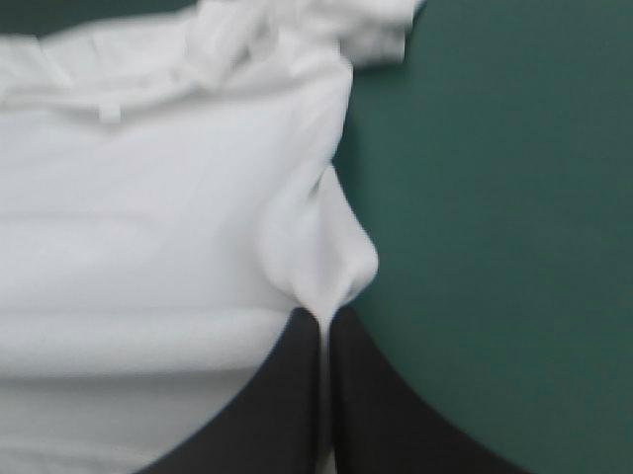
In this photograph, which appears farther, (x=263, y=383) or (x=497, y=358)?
(x=497, y=358)

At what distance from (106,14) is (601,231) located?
0.504 meters

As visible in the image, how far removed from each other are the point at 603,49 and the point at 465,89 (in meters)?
0.117

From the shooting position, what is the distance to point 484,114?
41.0cm

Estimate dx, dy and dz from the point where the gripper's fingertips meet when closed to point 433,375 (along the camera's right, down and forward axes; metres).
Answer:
(0.082, 0.083, 0.226)

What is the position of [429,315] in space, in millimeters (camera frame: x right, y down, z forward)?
(85, 75, 363)

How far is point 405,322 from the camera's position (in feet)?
1.193

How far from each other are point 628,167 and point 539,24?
147 mm

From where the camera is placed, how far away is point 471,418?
336mm

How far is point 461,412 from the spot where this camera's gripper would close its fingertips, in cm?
25.9

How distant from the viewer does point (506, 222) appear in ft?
1.239

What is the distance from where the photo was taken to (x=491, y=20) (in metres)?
0.438

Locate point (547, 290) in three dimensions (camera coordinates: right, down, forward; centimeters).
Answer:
(16.8, 5.6, 35.7)

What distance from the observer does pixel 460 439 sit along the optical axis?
0.066 meters

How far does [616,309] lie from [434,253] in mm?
128

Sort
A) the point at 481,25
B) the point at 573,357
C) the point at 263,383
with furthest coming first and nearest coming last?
the point at 481,25 > the point at 573,357 > the point at 263,383

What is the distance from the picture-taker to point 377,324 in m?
0.366

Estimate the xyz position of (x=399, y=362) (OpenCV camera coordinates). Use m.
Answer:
(0.060, 0.108, 0.354)

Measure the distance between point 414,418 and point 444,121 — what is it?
370 millimetres

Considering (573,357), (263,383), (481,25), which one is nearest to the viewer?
(263,383)

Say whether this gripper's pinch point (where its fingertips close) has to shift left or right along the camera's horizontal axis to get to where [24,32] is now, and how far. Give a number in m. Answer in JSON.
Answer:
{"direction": "left", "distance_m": 0.308}

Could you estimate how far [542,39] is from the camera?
0.424 metres

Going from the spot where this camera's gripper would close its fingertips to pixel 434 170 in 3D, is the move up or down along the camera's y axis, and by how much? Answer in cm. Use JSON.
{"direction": "up", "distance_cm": 6.8}

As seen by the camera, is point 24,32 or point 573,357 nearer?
point 573,357

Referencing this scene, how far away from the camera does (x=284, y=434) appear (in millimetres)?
69

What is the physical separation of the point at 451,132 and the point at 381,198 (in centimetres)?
8.2
